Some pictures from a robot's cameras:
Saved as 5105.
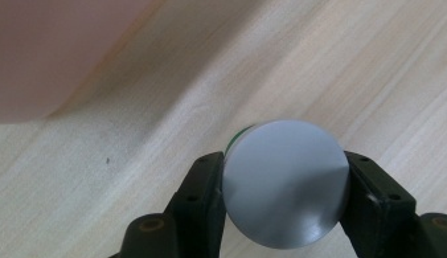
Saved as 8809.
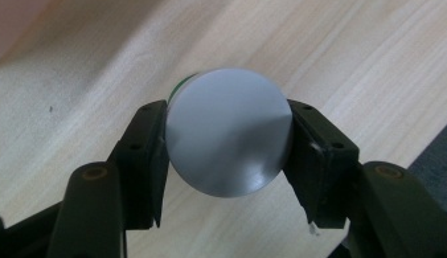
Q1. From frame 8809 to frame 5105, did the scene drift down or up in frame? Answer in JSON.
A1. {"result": "down"}

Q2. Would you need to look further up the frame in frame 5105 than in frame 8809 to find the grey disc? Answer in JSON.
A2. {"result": "no"}

